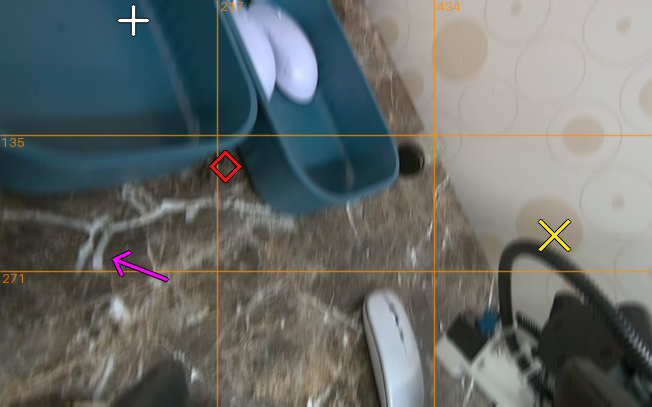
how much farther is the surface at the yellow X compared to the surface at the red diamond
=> My estimate is 27.8 cm.
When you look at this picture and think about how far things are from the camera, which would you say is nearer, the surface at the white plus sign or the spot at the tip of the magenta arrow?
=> The spot at the tip of the magenta arrow is in front.
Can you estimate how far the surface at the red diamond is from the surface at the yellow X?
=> Just about 55.3 cm.
